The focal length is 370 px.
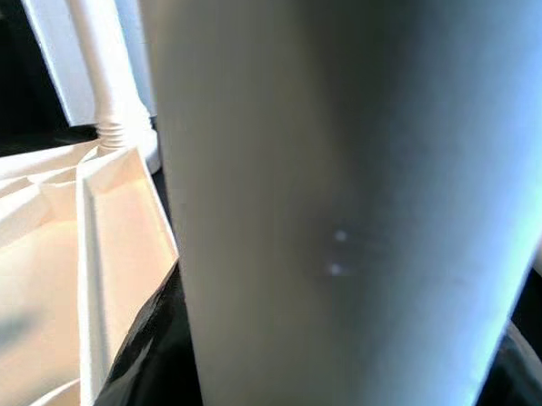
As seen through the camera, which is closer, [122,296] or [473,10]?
[473,10]

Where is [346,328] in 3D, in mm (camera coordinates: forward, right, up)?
(55, 11, -19)

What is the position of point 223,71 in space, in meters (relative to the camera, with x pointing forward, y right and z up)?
(0.047, -0.006, 0.017)

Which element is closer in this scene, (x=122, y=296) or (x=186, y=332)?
(x=186, y=332)

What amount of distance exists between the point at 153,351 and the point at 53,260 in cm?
20.4

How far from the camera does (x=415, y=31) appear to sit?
41mm

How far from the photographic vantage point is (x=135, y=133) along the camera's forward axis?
363 millimetres

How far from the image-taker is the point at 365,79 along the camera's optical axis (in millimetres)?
43

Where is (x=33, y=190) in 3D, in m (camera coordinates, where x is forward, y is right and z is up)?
(0.289, -0.187, 0.010)

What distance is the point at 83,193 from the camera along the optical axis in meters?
0.278

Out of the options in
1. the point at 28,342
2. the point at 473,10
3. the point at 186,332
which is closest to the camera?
the point at 473,10

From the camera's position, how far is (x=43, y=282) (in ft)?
0.699

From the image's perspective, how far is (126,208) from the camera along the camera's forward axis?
0.883 feet

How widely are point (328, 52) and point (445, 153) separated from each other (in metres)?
0.019

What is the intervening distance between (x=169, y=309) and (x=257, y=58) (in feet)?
0.151

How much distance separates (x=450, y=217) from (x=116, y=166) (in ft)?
1.034

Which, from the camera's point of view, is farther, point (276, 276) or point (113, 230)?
point (113, 230)

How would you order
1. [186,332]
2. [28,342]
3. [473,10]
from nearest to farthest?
[473,10], [186,332], [28,342]

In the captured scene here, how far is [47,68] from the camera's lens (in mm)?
463

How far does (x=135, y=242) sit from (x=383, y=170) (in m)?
0.214

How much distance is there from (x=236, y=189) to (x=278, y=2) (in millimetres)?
24

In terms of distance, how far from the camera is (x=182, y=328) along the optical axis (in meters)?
0.065

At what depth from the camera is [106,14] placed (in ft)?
0.993
